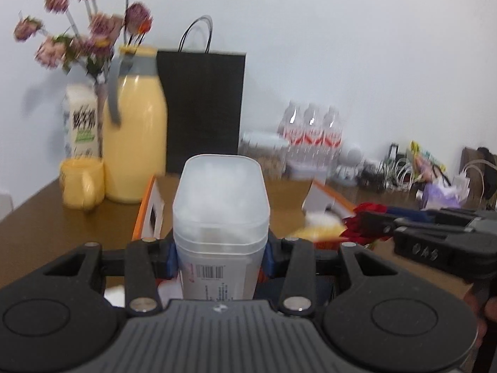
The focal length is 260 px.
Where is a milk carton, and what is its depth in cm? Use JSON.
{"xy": [81, 101], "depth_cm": 53.2}
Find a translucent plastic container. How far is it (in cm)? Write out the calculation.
Pixel: (219, 208)
Edge pixels: (173, 227), (268, 227)
Apparent size = 268 - 173 = 95 px
Actual size ≈ 3.8 cm
Depth = focal length × actual size / apparent size = 260 × 3.8 / 95 = 10.4 cm
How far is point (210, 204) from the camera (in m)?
0.11
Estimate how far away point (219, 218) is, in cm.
10.0
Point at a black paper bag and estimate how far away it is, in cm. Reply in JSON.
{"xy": [202, 85], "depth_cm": 60.8}
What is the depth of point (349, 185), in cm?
73.8
